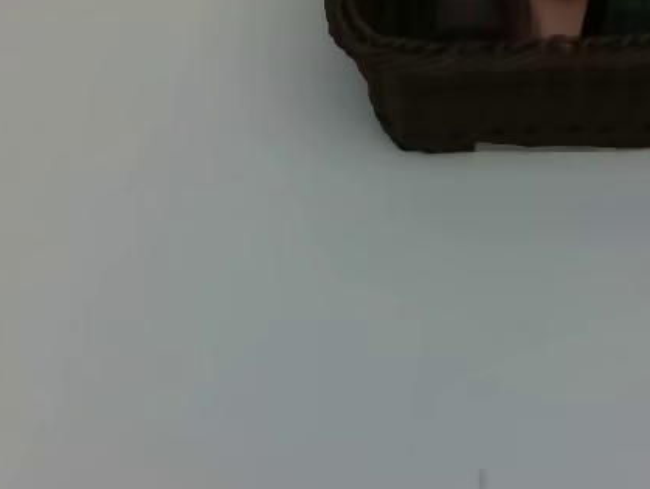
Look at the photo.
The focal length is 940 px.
Q1. I want to know how far pixel column 506, row 334 is from the camera. (in centimeters) Reply in plain English.
A1. Looks like 48.5 centimeters.

Q2. Depth estimate for pixel column 185, row 385, please. (in centimeters) Reply in plain English.
A2. Estimated at 47.1 centimeters.

Q3. Compute the depth of pixel column 506, row 208 in camera coordinates. (in centimeters) Reply in plain English.
A3. It's roughly 52.7 centimeters from the lens.

Q4. What's the camera depth reading for pixel column 284, row 483 in centimeters? Reply in plain English.
A4. Roughly 44.4 centimeters.

Q5. Between pixel column 506, row 334 and pixel column 205, row 126, how far is it in centimeters? Reply in plain English.
A5. My estimate is 21.4 centimeters.

Q6. Guess how far pixel column 221, row 107 is from the lens. (in centimeters) Reply in plain English.
A6. The camera is 56.6 centimeters from pixel column 221, row 107.

Q7. How far is pixel column 185, row 385 to pixel column 506, row 208 in centimeters? Reply in plain English.
A7. ~20.2 centimeters

